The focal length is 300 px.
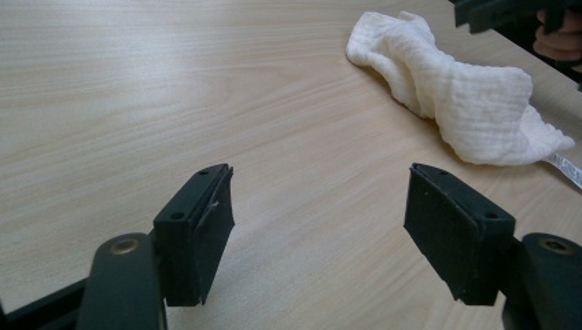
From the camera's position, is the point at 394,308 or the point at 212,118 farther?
the point at 212,118

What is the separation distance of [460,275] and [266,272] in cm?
8.7

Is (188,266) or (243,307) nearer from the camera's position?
(188,266)

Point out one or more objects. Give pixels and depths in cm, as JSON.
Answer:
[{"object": "cloth", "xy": [459, 88], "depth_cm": 22.3}]

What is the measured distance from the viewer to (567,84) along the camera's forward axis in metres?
0.46

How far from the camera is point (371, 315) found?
140mm

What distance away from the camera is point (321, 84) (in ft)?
0.82

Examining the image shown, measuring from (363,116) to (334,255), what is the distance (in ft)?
0.41

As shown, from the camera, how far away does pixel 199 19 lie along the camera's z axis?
0.835 ft

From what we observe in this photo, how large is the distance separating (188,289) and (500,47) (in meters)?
0.60

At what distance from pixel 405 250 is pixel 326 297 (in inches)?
2.31

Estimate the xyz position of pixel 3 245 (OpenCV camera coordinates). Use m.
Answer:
(-0.111, 0.031, 0.114)

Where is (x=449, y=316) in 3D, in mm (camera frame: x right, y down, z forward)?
(80, 77, 150)

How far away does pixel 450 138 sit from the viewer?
23.7 cm

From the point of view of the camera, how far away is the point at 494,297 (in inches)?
2.76

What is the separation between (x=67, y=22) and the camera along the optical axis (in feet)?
0.66

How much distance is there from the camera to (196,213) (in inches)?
2.77

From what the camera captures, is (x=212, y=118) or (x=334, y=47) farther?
(x=334, y=47)
